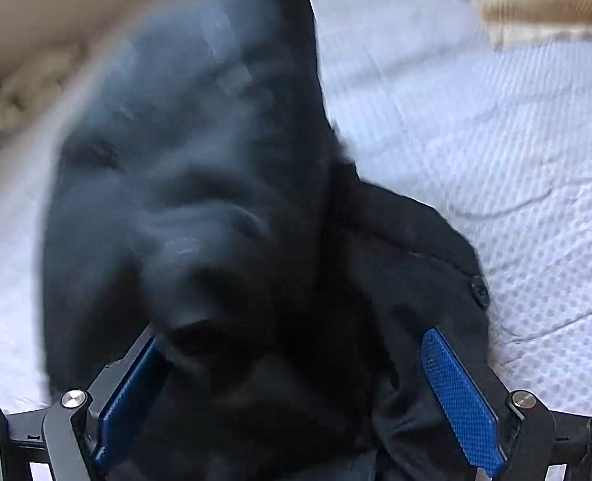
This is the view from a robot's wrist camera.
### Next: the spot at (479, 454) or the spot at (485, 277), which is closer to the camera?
The spot at (479, 454).

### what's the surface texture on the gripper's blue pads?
The blue pads have a fine grid-like texture.

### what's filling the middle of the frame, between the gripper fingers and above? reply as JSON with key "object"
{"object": "crumpled black garment"}

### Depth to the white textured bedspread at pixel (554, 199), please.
About 7.3 inches.

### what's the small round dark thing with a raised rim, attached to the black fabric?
It looks like a button.

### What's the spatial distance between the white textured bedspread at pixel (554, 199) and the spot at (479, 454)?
About 7.6 inches.

